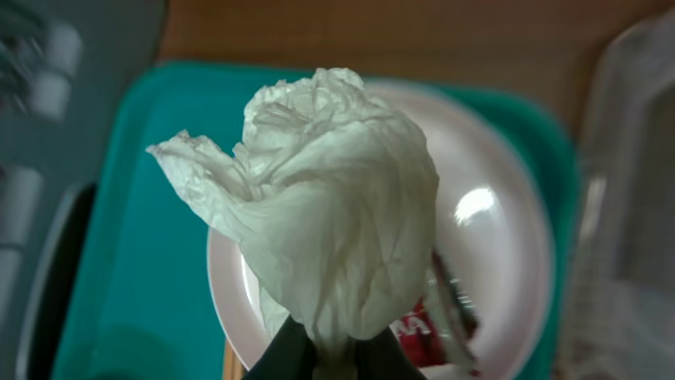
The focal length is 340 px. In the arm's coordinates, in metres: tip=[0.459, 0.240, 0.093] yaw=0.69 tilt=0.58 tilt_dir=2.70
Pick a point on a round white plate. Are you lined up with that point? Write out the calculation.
Round white plate: pixel (493, 233)
Spot straight below the gripper: (384, 265)
Gap right in the image ≈ 0.057 m
Gap up in the image ≈ 0.019 m
Image right, in the arm's axes = (cos(yaw), sin(yaw)) = (cos(0.69), sin(0.69)) = (0.771, 0.637)
Image up, in the arm's axes = (-sin(yaw), cos(yaw)) = (-0.637, 0.771)
Move = gap right * image right + gap up * image up = 0.057 * (0.771, 0.637) + 0.019 * (-0.637, 0.771) = (0.032, 0.051) m
New position = tip + move = (0.459, 0.240) + (0.032, 0.051) = (0.491, 0.291) m
Length of the move = sqrt(0.032^2 + 0.051^2) = 0.060 m
Lined up (within 0.02 m)? 0.060 >= 0.02, so no
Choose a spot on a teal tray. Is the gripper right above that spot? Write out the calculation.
Teal tray: pixel (141, 330)
Spot straight below the gripper: (384, 265)
Gap right in the image ≈ -0.170 m
Gap up in the image ≈ -0.053 m
Image right, in the arm's axes = (cos(yaw), sin(yaw)) = (cos(0.69), sin(0.69)) = (0.771, 0.637)
Image up, in the arm's axes = (-sin(yaw), cos(yaw)) = (-0.637, 0.771)
Move = gap right * image right + gap up * image up = -0.170 * (0.771, 0.637) + (-0.053) * (-0.637, 0.771) = (-0.097, -0.149) m
New position = tip + move = (0.459, 0.240) + (-0.097, -0.149) = (0.362, 0.091) m
Length of the move = sqrt((-0.097)^2 + (-0.149)^2) = 0.178 m
Lined up (within 0.02 m)? 0.178 >= 0.02, so no
